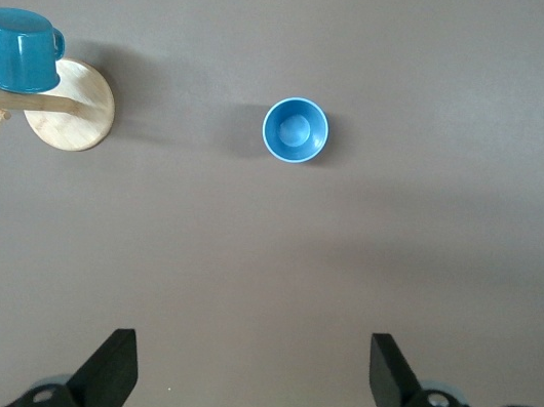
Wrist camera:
Q: Across and up/down, how far is the cup at (24, 46) from where the TCP is pointing? A rough figure will do.
A: You point straight at the cup at (24, 46) after moving 0.26 m to the left and 0.21 m up.
Q: how much further does the gripper need to advance to be level with the cup at (24, 46)
A rough figure will do.
A: The forward distance from the fingertips along the gripper's pointing direction to the cup at (24, 46) is 0.28 m.
